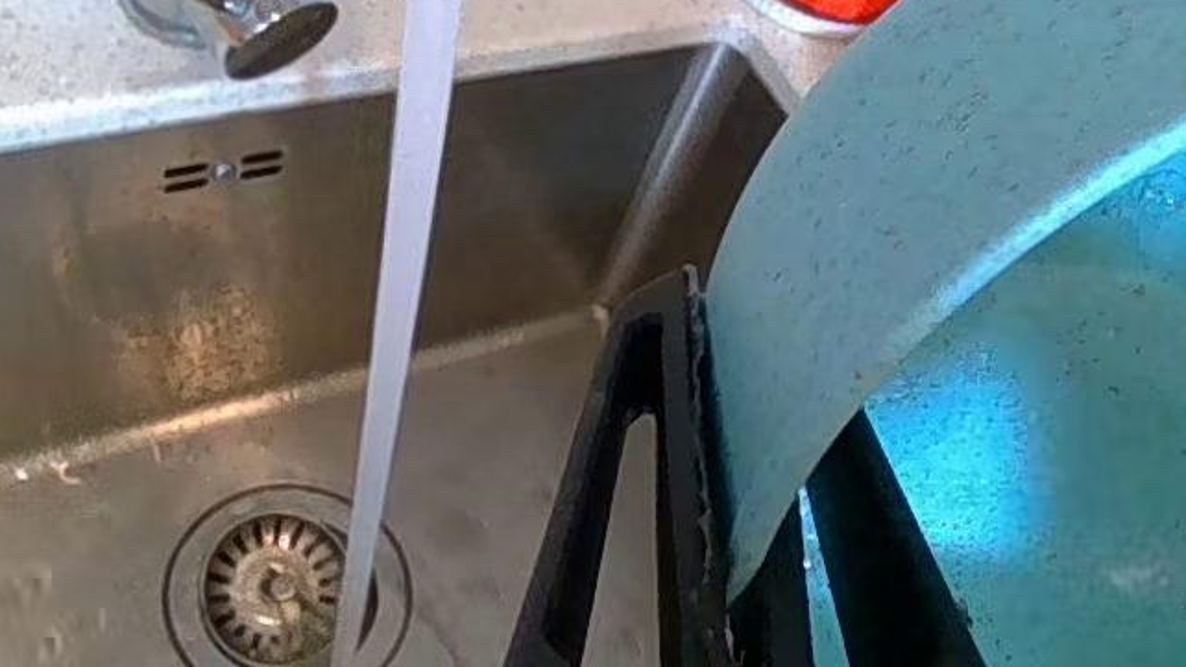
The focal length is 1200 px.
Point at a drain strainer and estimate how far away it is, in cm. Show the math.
Position in the image: (259, 557)
Edges: (165, 597), (409, 597)
Span in the image = 409 − 165 = 244 px
True span ≈ 11.9 cm
Distance from the camera = focal length × true span / span in the image = 1200 × 11.9 / 244 = 58.5 cm
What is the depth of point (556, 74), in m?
0.572
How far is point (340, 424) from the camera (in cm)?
65.9
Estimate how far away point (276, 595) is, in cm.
59.7
